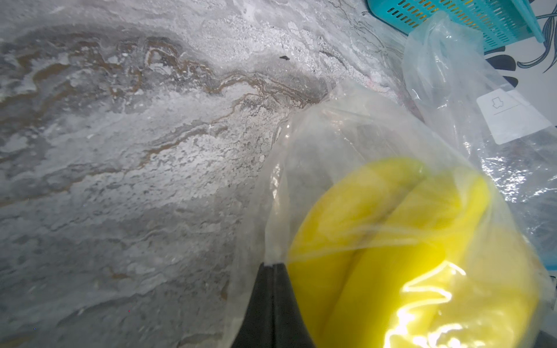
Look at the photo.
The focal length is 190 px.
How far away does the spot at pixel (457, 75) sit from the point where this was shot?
223 mm.
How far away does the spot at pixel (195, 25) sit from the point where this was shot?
137 mm.
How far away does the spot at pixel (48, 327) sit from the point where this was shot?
78 mm.
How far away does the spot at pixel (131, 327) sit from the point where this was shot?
90 mm.
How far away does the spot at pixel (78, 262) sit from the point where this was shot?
86 mm.
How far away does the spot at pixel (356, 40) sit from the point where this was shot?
237 mm.
